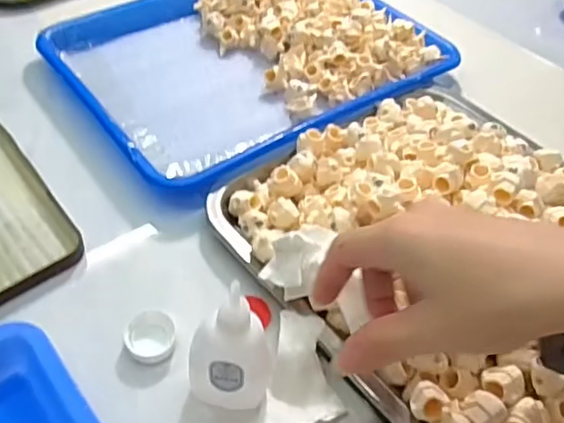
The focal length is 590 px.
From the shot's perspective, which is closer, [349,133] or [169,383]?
[169,383]

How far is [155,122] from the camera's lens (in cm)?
48.5

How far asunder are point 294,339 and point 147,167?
0.166 meters

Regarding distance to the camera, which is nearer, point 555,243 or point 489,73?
point 555,243

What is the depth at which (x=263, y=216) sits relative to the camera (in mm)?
407

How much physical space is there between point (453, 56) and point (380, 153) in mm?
193

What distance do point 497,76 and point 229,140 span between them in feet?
1.064

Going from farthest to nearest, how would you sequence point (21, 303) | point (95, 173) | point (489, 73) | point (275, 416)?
point (489, 73) → point (95, 173) → point (21, 303) → point (275, 416)

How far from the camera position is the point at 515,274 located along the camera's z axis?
23.1 cm

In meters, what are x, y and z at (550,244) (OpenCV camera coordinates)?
(0.102, 0.012, 0.231)

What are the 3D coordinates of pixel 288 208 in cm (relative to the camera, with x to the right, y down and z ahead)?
(0.4, -0.2, 40.0)

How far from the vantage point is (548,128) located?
23.25 inches

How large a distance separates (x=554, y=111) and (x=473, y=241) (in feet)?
1.371

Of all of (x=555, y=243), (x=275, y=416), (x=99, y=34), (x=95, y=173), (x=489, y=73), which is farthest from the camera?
(x=489, y=73)

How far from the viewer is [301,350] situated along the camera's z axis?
0.342m

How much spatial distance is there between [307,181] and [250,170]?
43 mm

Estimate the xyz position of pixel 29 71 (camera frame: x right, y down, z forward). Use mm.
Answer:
(-227, -126, 515)

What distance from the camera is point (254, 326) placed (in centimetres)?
29.9

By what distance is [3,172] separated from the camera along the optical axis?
42.6cm

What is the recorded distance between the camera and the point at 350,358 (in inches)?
10.80

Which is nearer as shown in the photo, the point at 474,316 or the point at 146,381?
the point at 474,316

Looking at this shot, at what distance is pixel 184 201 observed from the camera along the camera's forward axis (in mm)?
430

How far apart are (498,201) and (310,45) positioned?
0.802 feet
